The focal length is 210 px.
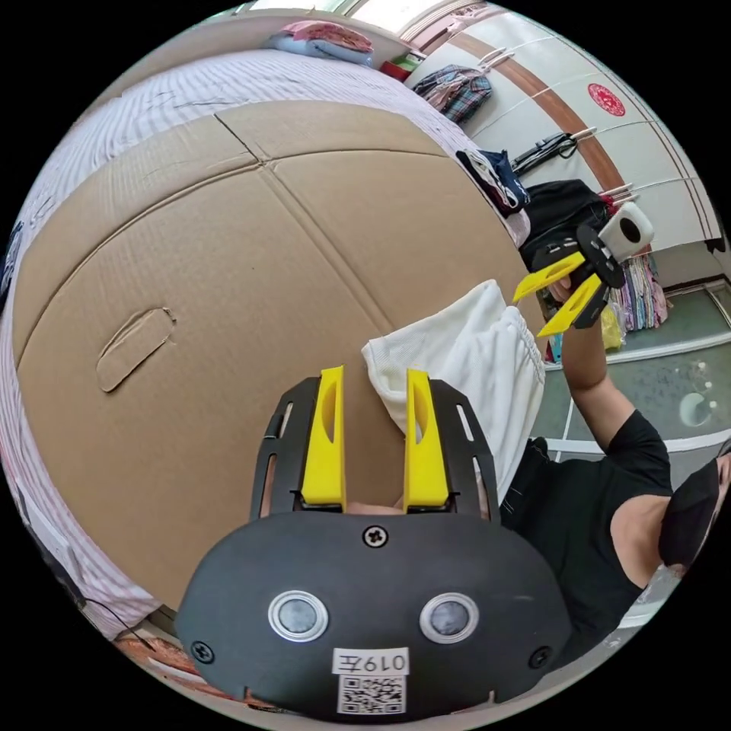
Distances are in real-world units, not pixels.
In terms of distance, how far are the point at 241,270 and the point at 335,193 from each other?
0.257m

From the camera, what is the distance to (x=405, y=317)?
37.8cm

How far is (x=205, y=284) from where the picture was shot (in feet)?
0.745

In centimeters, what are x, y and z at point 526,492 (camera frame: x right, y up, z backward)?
(47.6, -36.5, -48.2)

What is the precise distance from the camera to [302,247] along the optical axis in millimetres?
298

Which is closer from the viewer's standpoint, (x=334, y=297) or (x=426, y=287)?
(x=334, y=297)

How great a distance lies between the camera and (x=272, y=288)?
27.2 cm

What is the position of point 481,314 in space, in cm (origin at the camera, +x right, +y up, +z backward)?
(26.3, 13.4, -45.2)

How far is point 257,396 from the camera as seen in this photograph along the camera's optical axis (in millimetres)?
253

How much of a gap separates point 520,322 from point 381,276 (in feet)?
1.263

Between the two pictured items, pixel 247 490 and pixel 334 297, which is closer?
pixel 247 490

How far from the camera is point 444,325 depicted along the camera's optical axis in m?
0.399

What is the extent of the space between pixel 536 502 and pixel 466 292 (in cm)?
62.5

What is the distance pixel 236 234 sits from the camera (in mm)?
249

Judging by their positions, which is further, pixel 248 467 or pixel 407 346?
pixel 407 346

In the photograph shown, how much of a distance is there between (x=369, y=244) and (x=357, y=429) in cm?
32.9

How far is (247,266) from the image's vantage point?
25.6 centimetres

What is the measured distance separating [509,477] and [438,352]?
0.356 meters

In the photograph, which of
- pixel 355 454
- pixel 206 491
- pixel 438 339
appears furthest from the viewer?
pixel 438 339

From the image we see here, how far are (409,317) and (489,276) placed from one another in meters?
0.402

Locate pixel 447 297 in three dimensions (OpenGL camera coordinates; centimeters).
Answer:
(17.5, 16.5, -44.5)

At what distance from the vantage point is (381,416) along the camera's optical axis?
33.5 cm

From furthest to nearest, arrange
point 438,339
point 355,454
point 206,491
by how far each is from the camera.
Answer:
1. point 438,339
2. point 355,454
3. point 206,491
